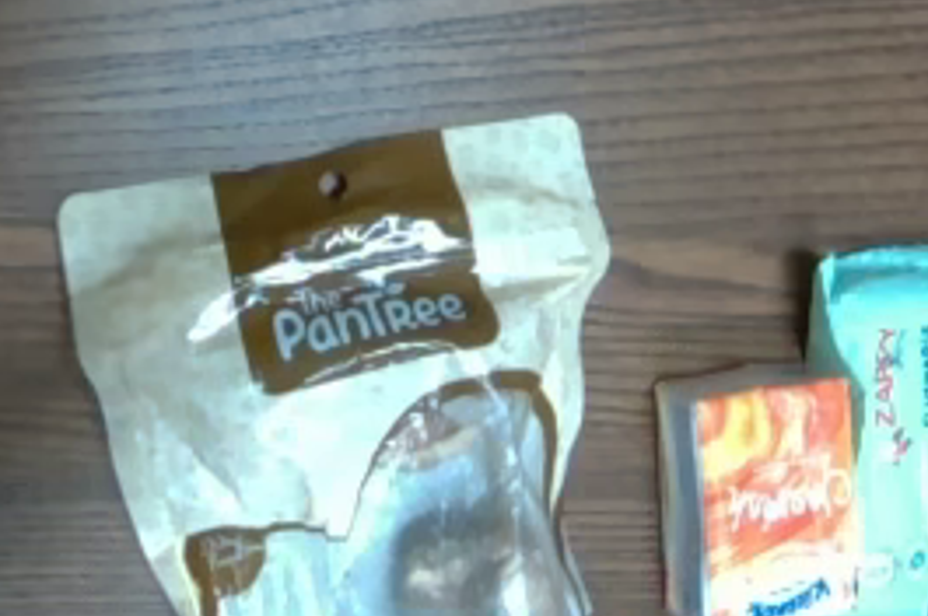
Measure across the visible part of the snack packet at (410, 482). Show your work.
Physical size: about 12.7 cm
Endpoints: (130, 517), (565, 463)
Size in the image = sqrt((565 - 130)^2 + (517 - 463)^2) = 438 px
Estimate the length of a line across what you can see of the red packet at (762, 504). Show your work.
Physical size: about 5.6 cm
Endpoints: (662, 509), (851, 500)
Size in the image = sqrt((851 - 662)^2 + (509 - 500)^2) = 189 px
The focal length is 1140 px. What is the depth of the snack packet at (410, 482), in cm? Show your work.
Depth = focal length * physical size / size in the image = 1140 * 12.7 / 438 = 33.1 cm
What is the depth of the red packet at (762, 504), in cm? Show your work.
Depth = focal length * physical size / size in the image = 1140 * 5.6 / 189 = 33.8 cm
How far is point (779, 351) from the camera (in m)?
0.361
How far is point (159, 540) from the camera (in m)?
0.318
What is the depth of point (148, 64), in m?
0.318
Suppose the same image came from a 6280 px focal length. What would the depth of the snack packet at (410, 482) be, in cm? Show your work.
Depth = focal length * physical size / size in the image = 6280 * 12.7 / 438 = 182.1 cm
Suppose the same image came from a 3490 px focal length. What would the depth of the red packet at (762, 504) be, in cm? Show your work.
Depth = focal length * physical size / size in the image = 3490 * 5.6 / 189 = 103.4 cm
